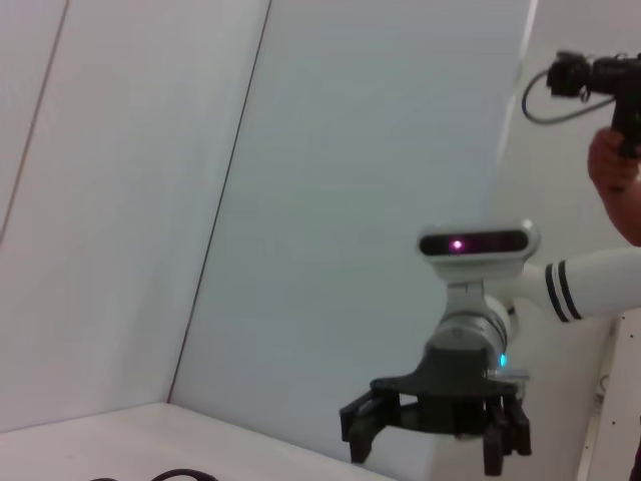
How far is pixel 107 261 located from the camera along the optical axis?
73.2 cm

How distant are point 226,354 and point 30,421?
30.9cm

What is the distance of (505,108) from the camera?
34.38 inches

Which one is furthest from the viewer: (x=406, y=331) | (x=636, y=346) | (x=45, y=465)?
(x=636, y=346)

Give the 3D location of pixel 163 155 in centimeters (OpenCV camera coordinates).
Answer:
(-19.5, -11.4, 79.4)

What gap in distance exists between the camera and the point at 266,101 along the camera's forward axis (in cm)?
96.3

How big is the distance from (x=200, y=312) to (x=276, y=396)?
17.6cm

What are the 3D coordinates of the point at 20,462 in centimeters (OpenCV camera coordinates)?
(-27.4, 20.5, 57.5)

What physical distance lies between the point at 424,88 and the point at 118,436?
2.051 ft

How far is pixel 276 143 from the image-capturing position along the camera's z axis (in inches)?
37.37

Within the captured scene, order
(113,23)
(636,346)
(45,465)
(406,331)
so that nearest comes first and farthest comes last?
(45,465)
(113,23)
(406,331)
(636,346)

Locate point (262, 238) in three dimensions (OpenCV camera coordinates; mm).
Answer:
(-78, -7, 933)

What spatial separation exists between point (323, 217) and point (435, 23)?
1.090 ft

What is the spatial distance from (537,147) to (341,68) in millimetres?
1160

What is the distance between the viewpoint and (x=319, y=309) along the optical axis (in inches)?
35.19

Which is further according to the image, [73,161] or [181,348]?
[181,348]

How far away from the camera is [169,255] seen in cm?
85.6

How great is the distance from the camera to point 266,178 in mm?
945

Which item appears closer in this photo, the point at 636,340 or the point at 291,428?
the point at 291,428

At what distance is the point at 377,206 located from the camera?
89.3cm

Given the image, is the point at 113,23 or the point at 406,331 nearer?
the point at 113,23

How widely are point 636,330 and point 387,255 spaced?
1159 millimetres

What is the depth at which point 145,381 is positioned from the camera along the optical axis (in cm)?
86.7
